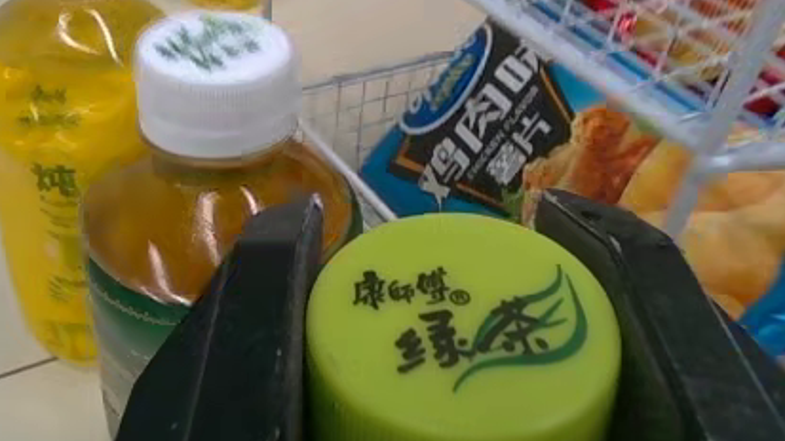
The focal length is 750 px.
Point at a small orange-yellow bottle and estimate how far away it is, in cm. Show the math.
Pixel: (466, 341)
Edges: (310, 405), (611, 405)
Apparent size = 611 - 310 = 301 px
Actual size: about 2.7 cm
Depth = focal length * actual size / apparent size = 750 * 2.7 / 301 = 6.7 cm
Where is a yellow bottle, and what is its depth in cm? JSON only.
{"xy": [48, 57], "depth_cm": 20.1}
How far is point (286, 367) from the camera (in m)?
0.062
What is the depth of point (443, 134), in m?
0.281
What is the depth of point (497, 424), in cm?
6.2
